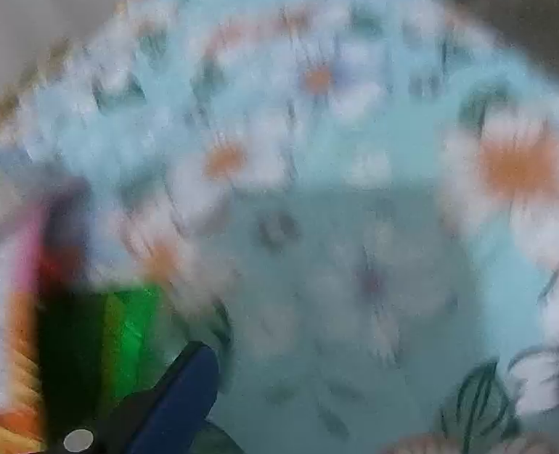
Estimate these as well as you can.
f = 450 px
I'm trying to tell which is farther from the camera, the spot at (526, 40) or the spot at (75, 248). Tell me briefly. Answer: The spot at (526, 40).
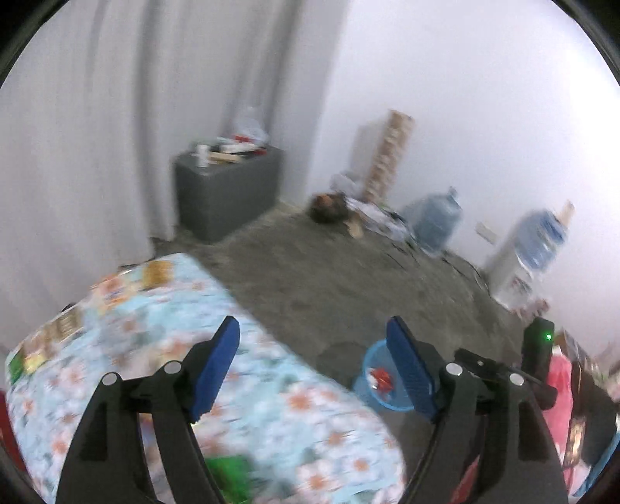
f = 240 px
I'm trying to tell which is farther from the camera, the spot at (398, 311) or the spot at (160, 186). Tell me briefly. Answer: The spot at (398, 311).
